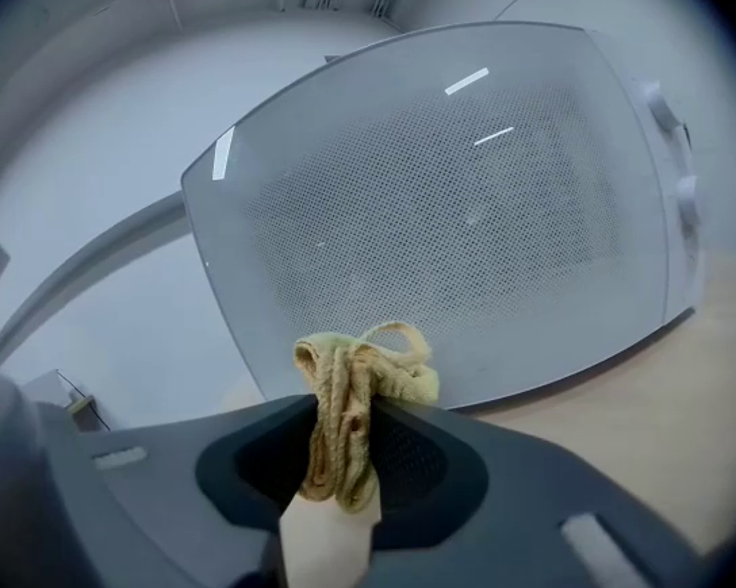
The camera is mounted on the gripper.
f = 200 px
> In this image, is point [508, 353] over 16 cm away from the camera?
No
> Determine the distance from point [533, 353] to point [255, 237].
19 cm
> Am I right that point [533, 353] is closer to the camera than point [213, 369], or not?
Yes
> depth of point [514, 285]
10 cm
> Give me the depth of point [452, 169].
9 cm
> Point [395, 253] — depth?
11 cm
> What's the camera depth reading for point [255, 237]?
12 cm
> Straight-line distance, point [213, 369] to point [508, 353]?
128 cm
